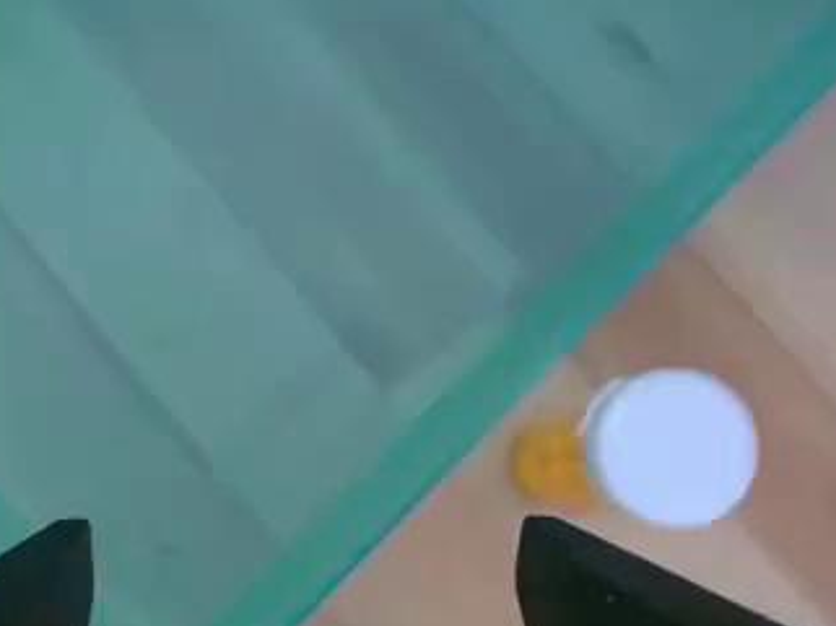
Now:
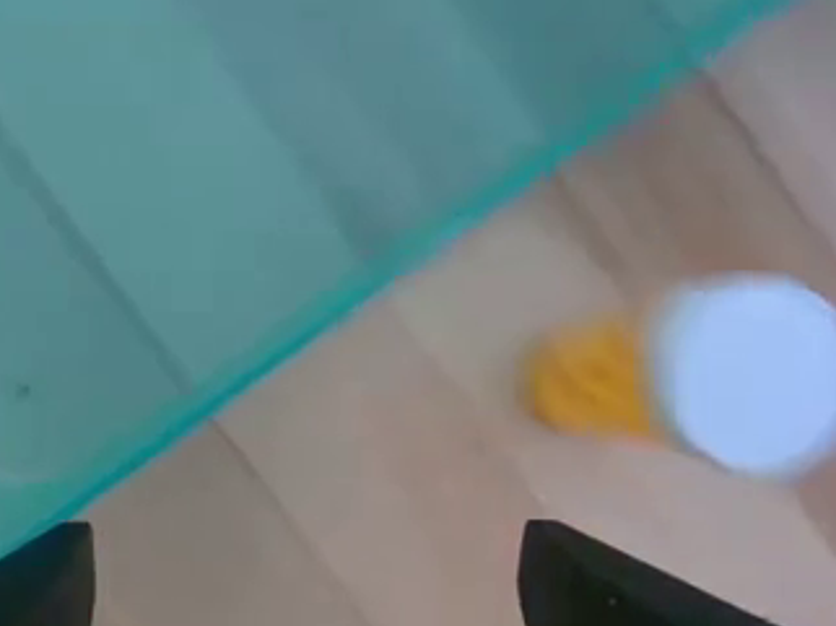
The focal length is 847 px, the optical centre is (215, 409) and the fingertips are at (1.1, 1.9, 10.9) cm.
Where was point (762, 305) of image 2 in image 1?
[677, 394]
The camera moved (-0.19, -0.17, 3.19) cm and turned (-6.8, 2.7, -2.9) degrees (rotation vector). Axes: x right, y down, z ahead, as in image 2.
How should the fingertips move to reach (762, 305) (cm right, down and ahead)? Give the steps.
Same point in image 1: (677, 394)
Lens distortion: small
With the camera's turn undone = (677, 394) rotated by (6.8, -2.7, 2.9) degrees = (632, 317)
Shift in x = 632 - 762 = -130 px
Pixels from centre = 632 - 215 = 417 px
Depth = (focal length * move right - pixels from centre * move ahead) / shift = (847 * (-0.19) - 417 * 3.19) / (-130) = (-160.93 - 1330.23) / (-130) = -1491.16 / (-130) = 11.5 cm
Right of the camera = (x - centre x) * depth / focal length = (762 - 215) * 11.5 / 847 = 7.4 cm
Down from the camera = (y - centre y) * depth / focal length = (305 - 409) * 11.5 / 847 = -1.4 cm
From the fingertips = (right, down, depth) - fingertips = (7.4, -1.4, 11.5) - (1.1, 1.9, 10.9) = (6.3, -3.3, 0.6) cm
Would closing now pinch that exact spot? no
